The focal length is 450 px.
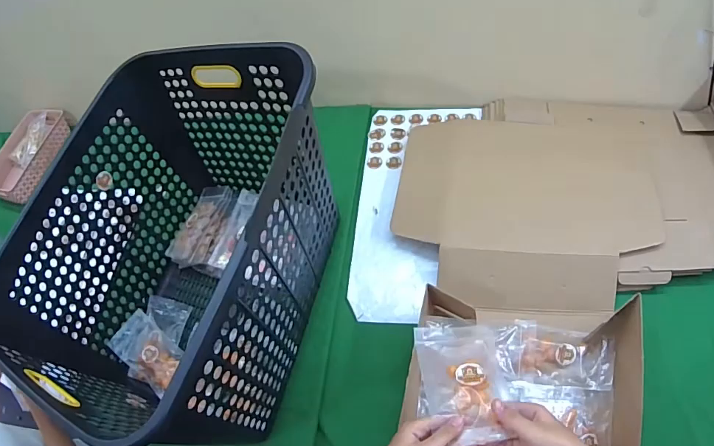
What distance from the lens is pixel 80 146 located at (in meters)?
0.671

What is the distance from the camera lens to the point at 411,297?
746mm

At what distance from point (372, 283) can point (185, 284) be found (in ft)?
1.285

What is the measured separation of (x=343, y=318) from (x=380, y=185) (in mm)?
283

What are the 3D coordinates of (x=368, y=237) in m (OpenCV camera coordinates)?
(0.021, 0.027, 0.836)

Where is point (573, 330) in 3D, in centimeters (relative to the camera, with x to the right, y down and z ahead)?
(33.6, 18.2, 64.7)

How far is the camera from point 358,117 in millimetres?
989

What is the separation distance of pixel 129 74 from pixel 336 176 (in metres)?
0.456

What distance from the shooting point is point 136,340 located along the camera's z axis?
2.473 feet

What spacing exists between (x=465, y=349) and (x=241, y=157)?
1.791 feet

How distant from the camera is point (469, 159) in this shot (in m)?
0.839

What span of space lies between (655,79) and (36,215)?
120.1cm

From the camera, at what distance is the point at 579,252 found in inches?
27.13

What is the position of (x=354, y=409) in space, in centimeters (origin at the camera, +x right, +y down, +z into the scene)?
(-1.1, 29.3, 66.7)

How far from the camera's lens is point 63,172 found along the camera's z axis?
0.648m

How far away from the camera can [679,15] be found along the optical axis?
0.631 meters

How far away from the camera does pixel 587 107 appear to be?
85.8 cm
